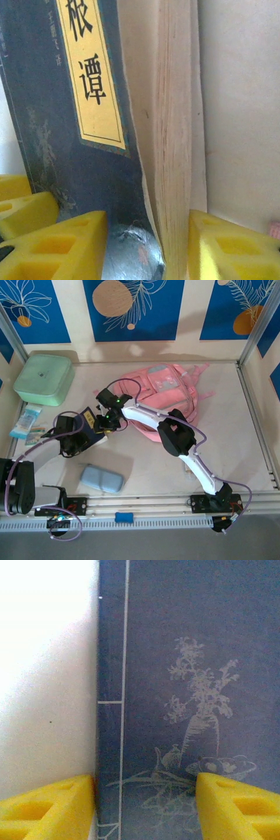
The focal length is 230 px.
displacement to the yellow label near <93, 76>, fingertip origin, gripper axes
Use a full sentence. Measured from the fingertips in the gripper frame, the yellow label near <93, 76> lies 0.019 m left, 0.056 m up and 0.017 m forward.
